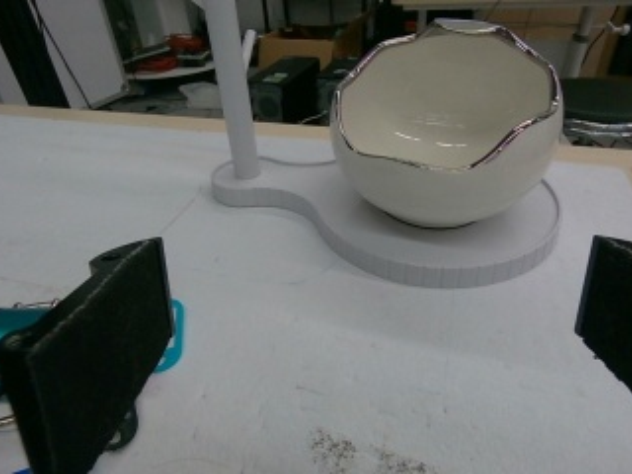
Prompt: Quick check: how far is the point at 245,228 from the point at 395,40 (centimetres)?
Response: 16 cm or so.

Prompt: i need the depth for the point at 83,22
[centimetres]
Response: The camera is 198 cm from the point at 83,22.

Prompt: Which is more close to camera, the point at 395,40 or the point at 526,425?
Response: The point at 526,425 is closer.

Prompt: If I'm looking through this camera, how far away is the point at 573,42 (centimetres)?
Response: 153 cm.

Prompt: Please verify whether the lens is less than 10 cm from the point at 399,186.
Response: nope

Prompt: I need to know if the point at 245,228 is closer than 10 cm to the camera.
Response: nope

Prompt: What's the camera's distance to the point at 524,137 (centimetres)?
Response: Roughly 21 cm.

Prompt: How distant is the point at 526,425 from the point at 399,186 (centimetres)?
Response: Straight line: 13 cm.

